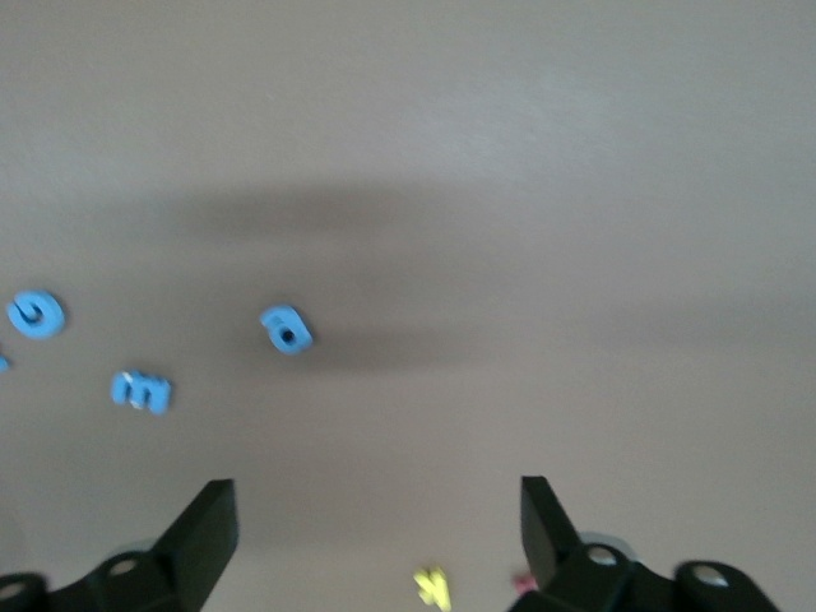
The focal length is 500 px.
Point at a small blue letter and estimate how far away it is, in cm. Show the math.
Position in the image: (35, 311)
Opposite edges: (8, 314), (64, 314)
Size in pixels = 64 - 8 = 56 px
Physical size ≈ 3.8 cm
Depth = focal length · physical size / size in pixels = 500 · 3.8 / 56 = 33.9 cm
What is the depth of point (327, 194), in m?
0.320
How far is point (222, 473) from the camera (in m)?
0.377
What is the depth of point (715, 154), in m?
0.310
